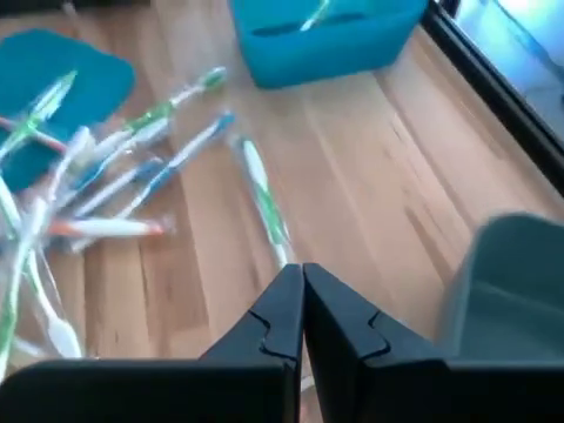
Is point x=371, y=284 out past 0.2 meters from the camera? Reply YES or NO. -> YES
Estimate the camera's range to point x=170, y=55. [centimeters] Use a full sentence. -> The distance from the camera to point x=170, y=55 is 43.3 centimeters.
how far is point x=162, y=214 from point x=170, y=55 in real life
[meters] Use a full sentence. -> Measured point to point, point x=170, y=55 and point x=162, y=214 are 0.215 meters apart.
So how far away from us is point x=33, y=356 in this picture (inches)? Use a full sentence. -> The distance from the camera to point x=33, y=356 is 9.9 inches.
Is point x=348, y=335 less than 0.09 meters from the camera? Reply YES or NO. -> YES
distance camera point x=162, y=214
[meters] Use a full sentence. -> Point x=162, y=214 appears at a camera distance of 0.321 meters.
